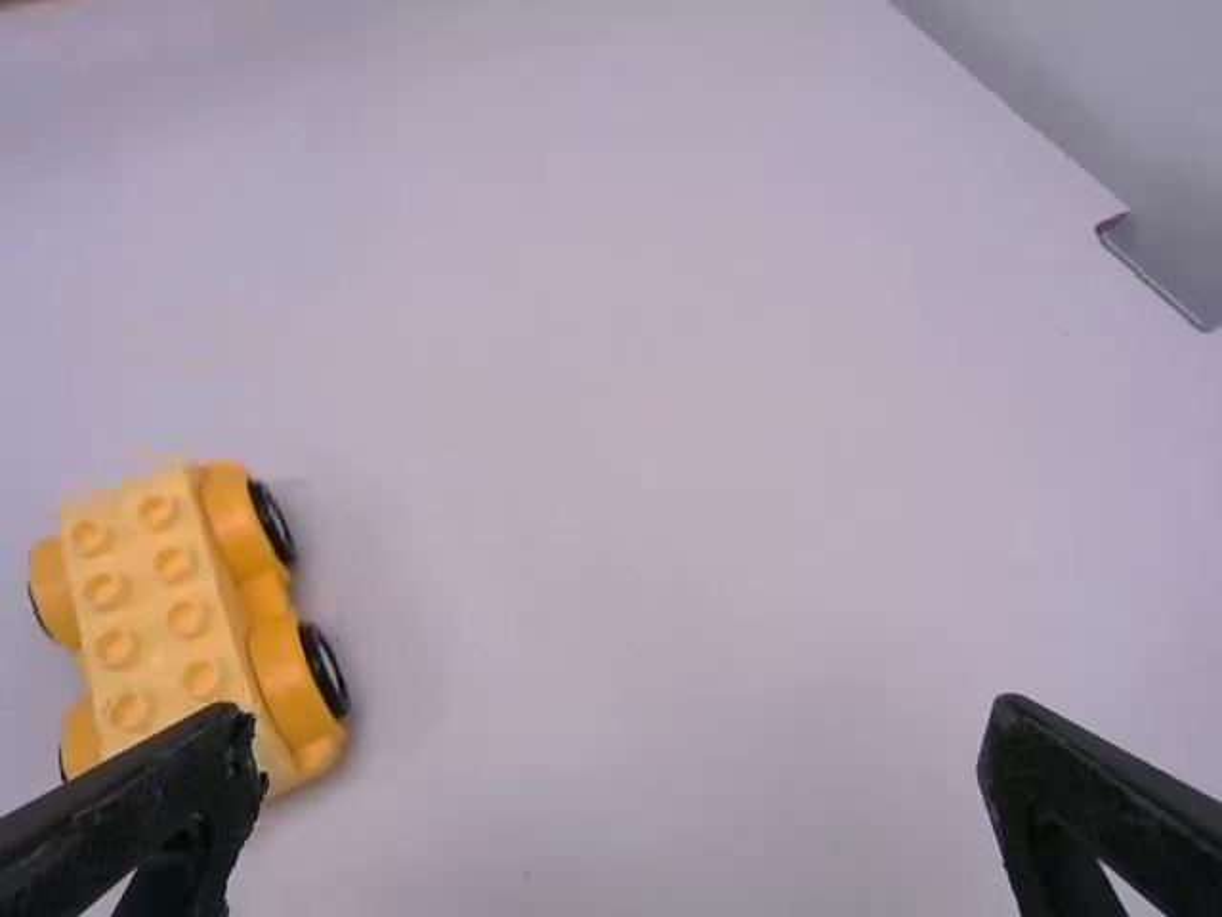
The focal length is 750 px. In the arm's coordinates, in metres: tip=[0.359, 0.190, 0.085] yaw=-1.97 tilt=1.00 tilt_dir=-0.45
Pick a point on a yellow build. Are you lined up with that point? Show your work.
Yellow build: at (159, 581)
Where the gripper would land, going straight down: (584, 832)
Error right in the picture ≈ -0.105 m
Error up in the picture ≈ 0.050 m
Picture right, in the arm's axes = (cos(yaw), sin(yaw)) = (cos(-1.97), sin(-1.97)) = (-0.389, -0.921)
Picture up, in the arm's axes = (-sin(yaw), cos(yaw)) = (0.921, -0.389)
Move = error right · picture right + error up · picture up = -0.105 · (-0.389, -0.921) + 0.050 · (0.921, -0.389) = (0.087, 0.077) m
Target = tip + move = (0.359, 0.190) + (0.087, 0.077) = (0.446, 0.267) m
Length of the move = √(0.087² + 0.077²) = 0.116 m
Lined up (within 0.02 m)? 0.116 ≥ 0.02, so no
